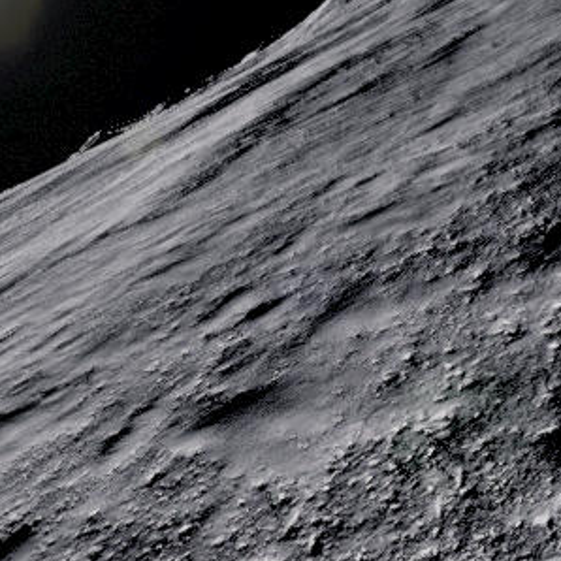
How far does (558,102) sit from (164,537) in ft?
28.6

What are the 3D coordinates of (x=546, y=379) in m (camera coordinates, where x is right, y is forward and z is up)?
(1.76, 4.43, -0.62)

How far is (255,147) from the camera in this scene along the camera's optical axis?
19018 millimetres

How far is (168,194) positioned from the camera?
18.8 meters

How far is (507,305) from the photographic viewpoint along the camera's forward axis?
5403 mm

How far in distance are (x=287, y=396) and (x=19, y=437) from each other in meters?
3.80

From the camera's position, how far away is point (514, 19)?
1732 centimetres

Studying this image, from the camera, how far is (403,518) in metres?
3.88

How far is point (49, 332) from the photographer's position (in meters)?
11.0

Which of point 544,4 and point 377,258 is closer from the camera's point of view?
point 377,258

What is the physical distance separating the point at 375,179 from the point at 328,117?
26.2 feet

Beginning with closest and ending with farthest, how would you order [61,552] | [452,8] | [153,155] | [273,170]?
[61,552] < [273,170] < [452,8] < [153,155]

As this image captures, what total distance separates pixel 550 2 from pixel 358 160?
920 cm

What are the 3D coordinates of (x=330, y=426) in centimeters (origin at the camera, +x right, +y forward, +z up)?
(35, 494, -109)

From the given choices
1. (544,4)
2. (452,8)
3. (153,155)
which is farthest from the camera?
(153,155)

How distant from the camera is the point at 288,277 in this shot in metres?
8.08

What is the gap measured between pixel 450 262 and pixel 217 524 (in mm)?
3564

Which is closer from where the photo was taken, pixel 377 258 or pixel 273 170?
pixel 377 258

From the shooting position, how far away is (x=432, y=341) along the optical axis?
539 centimetres

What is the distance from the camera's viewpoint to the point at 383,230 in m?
8.13

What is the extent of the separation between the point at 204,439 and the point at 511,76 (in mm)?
10568

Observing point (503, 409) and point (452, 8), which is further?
point (452, 8)

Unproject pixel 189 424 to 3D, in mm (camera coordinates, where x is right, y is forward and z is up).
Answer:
(-898, 5830, -1315)
